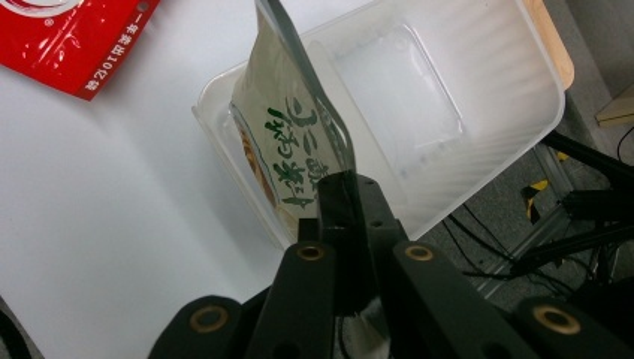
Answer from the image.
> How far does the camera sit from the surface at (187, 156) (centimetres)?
23.9 cm.
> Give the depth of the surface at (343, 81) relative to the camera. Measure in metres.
0.273 m.
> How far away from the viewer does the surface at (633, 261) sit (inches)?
49.8 in.
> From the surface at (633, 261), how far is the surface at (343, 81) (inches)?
63.7 in.
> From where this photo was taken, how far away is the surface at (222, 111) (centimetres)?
21.7 cm.
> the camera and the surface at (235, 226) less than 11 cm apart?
No.
